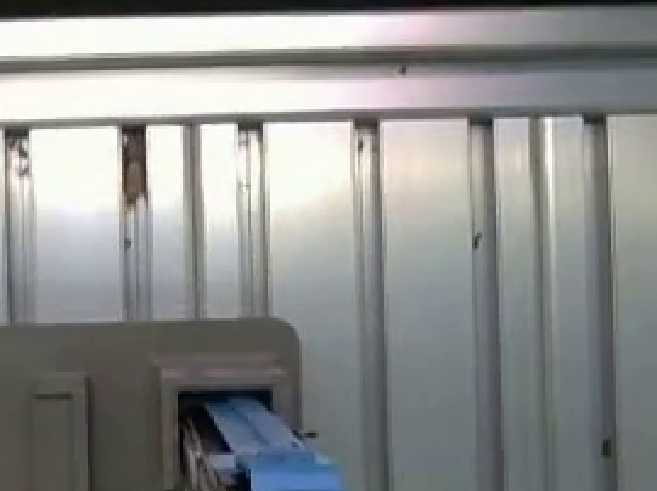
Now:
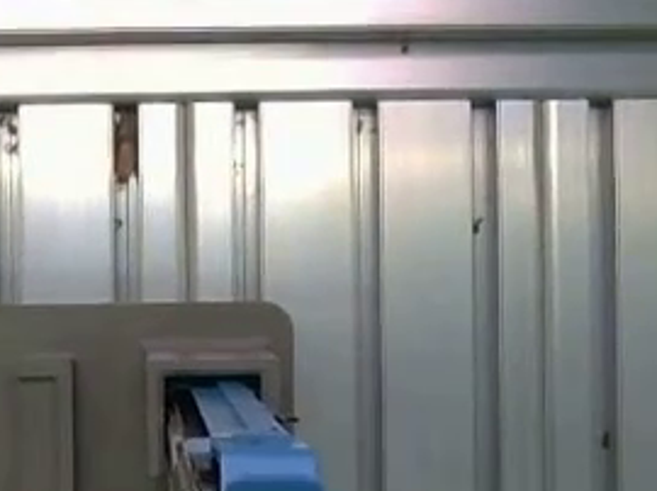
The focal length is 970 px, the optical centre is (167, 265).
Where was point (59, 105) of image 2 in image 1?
[68, 129]
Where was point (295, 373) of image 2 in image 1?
[303, 386]
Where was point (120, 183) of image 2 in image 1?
[129, 204]
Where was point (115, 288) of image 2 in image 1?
[126, 306]
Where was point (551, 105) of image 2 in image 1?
[546, 122]
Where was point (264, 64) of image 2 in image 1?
[267, 86]
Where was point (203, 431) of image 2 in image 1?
[223, 446]
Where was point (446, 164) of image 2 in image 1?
[446, 180]
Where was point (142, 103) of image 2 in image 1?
[149, 125]
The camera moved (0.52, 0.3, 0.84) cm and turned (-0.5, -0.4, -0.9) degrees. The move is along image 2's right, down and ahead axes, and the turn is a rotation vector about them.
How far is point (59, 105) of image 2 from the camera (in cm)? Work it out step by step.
In image 1: (68, 129)
Lens distortion: small
Corrected for the turn = (68, 129) rotated by (0.5, 0.4, 0.9) degrees = (77, 119)
Disparity in x = 77 − 59 = 18 px
Pixels from centre = 77 − 167 = -90 px
Depth = (focal length × move right − pixels from centre × move ahead) ÷ disparity = (970 × 0.52 − (-90) × 0.84) ÷ 18 = (504.4 − (-75.6)) ÷ 18 = 580 ÷ 18 = 32.2 cm
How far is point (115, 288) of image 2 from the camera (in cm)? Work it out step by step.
In image 1: (126, 306)
Lens distortion: small
Corrected for the turn = (126, 306) rotated by (0.5, 0.4, 0.9) degrees = (132, 297)
Disparity in x = 132 − 115 = 17 px
Pixels from centre = 132 − 167 = -35 px
Depth = (focal length × move right − pixels from centre × move ahead) ÷ disparity = (970 × 0.52 − (-35) × 0.84) ÷ 17 = (504.4 − (-29.4)) ÷ 17 = 533.8 ÷ 17 = 31.4 cm
